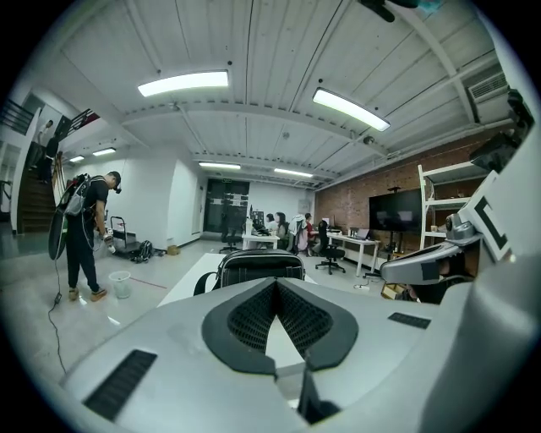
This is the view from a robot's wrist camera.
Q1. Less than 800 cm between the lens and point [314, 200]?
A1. Yep

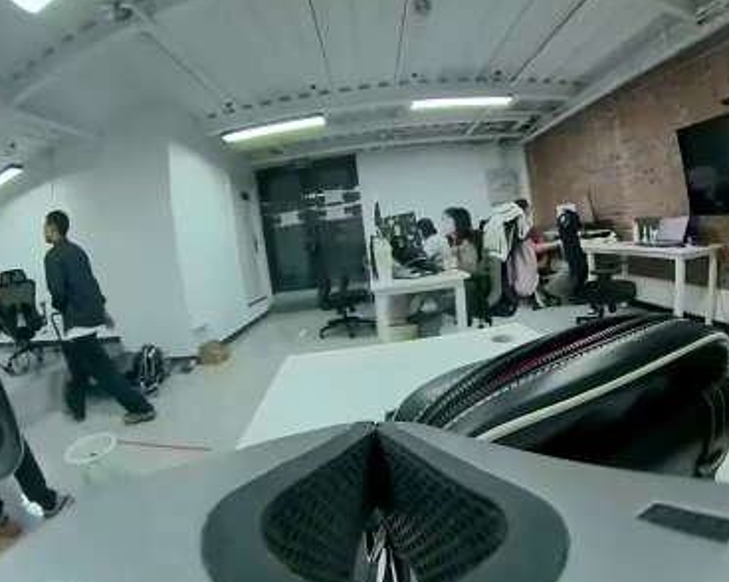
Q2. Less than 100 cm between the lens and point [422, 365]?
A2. Yep

